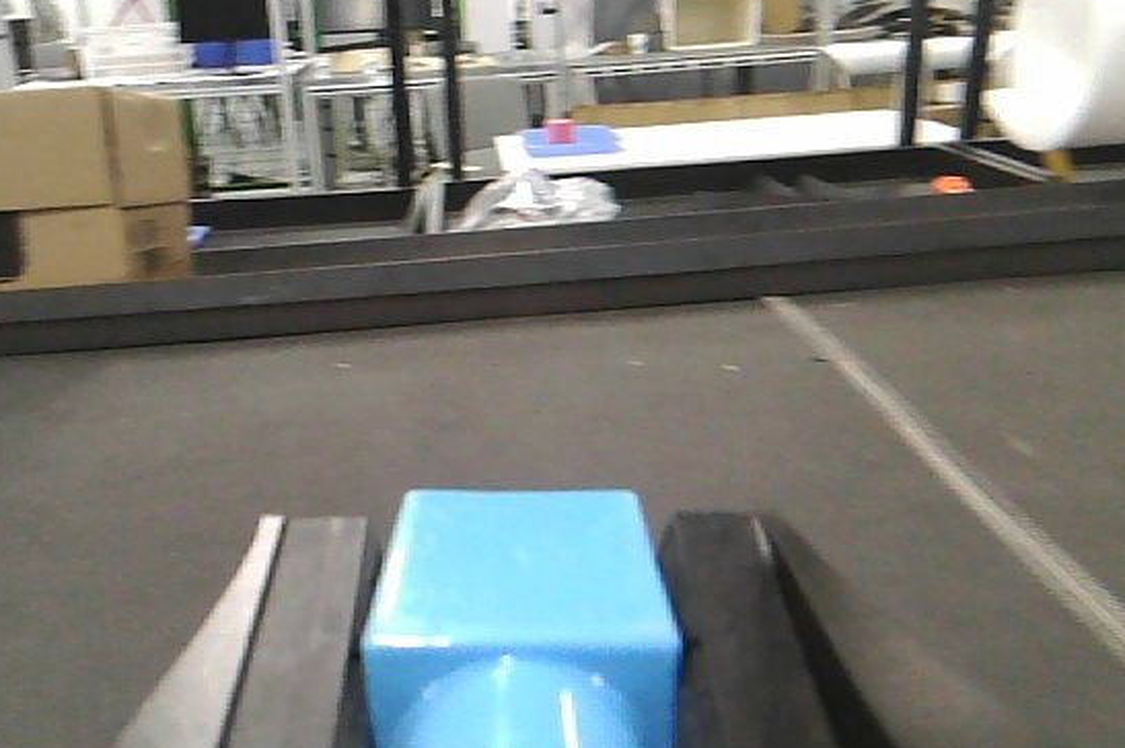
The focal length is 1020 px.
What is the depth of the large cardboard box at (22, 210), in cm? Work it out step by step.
Real size ~ 20.2 cm
Endpoints: (15, 93), (27, 285)
Size in pixels = sqrt((27 - 15)**2 + (285 - 93)**2) = 192 px
Distance from the camera = focal length * real size / size in pixels = 1020 * 20.2 / 192 = 107.3 cm
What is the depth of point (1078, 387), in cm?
89.4
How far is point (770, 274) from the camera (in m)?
1.159
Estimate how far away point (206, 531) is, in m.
0.751
